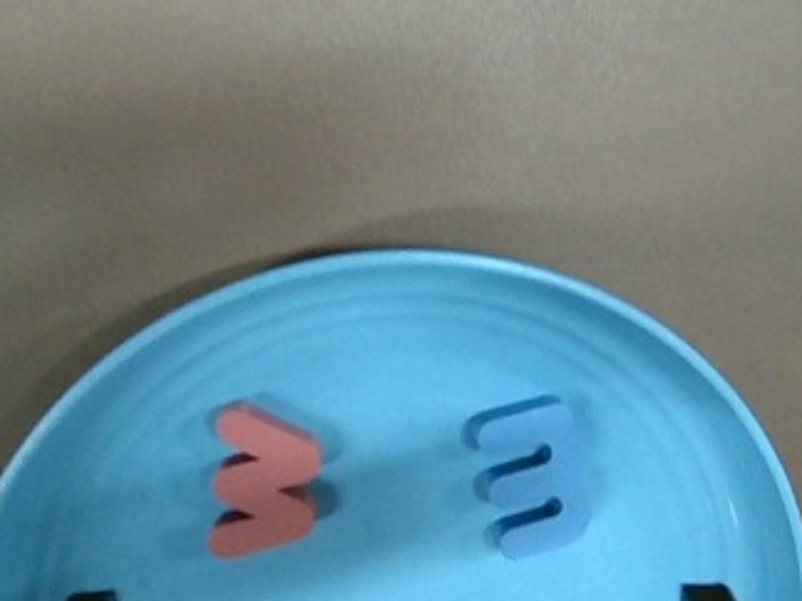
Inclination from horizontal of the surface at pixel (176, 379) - 33 degrees
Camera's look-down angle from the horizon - 76 degrees
